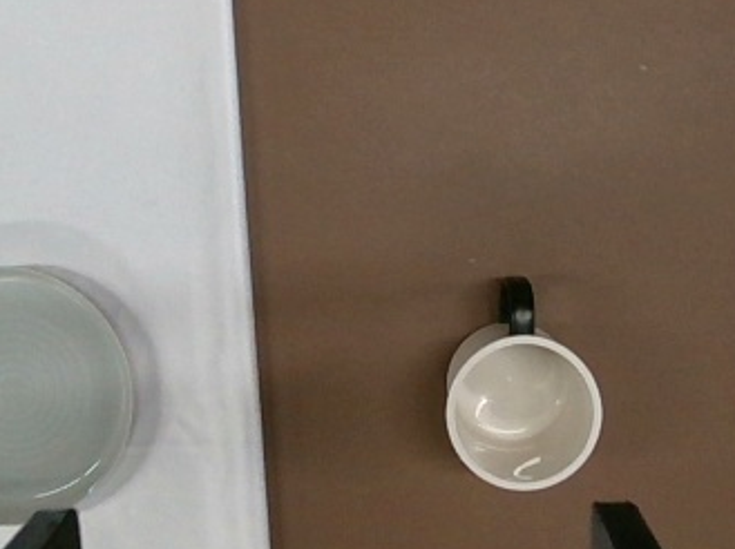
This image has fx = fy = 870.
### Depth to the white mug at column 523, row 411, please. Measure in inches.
~23.9 inches

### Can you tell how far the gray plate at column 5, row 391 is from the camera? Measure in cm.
~62.9 centimetres

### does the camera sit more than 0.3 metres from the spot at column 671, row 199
yes

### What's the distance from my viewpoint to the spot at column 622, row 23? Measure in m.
~0.577 metres

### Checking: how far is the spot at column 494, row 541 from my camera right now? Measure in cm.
~62.7 centimetres

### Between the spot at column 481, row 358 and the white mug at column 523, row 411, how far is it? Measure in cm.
~7.9 centimetres

